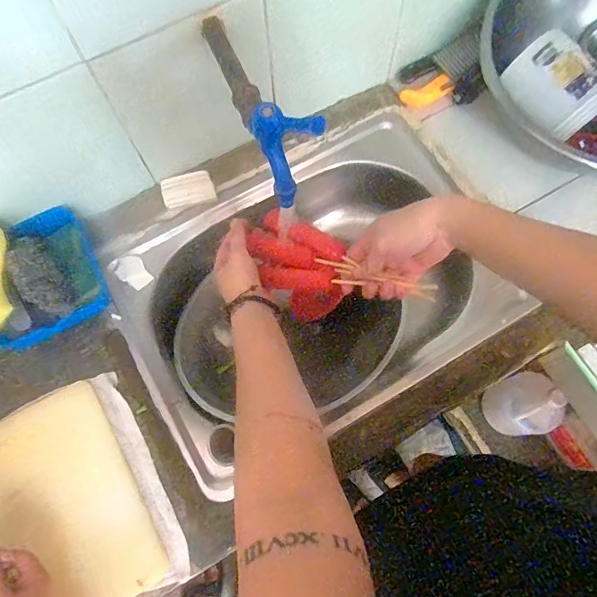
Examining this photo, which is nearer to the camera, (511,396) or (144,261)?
(144,261)

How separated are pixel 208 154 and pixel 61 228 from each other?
228 millimetres

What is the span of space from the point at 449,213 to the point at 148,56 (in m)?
0.41

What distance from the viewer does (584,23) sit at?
28.18 inches

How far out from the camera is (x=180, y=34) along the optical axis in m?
0.55

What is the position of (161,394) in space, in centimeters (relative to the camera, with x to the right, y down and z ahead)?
(-17.7, 12.5, 59.3)

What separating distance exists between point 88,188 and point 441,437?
50.34 inches

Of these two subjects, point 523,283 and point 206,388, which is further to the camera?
point 206,388

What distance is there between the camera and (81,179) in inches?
24.08

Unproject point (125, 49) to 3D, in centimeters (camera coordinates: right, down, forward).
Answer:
(-20.4, -29.3, 53.7)

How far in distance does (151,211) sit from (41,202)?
0.14m

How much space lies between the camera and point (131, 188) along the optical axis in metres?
0.64

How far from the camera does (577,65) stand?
0.58 metres

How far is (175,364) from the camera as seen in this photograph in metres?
0.64

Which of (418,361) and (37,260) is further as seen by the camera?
(418,361)

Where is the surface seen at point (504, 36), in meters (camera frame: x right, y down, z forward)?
(0.312, -0.396, 0.691)

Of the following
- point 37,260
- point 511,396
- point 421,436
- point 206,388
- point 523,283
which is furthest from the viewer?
point 421,436

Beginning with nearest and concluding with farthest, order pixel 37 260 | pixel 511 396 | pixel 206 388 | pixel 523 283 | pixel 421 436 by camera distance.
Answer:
pixel 523 283 < pixel 37 260 < pixel 206 388 < pixel 511 396 < pixel 421 436

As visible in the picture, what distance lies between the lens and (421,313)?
673mm

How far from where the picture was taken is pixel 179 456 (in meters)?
0.56

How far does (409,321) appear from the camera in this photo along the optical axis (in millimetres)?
679

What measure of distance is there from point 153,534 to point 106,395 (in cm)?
17.4

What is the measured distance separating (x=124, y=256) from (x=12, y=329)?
0.551 ft
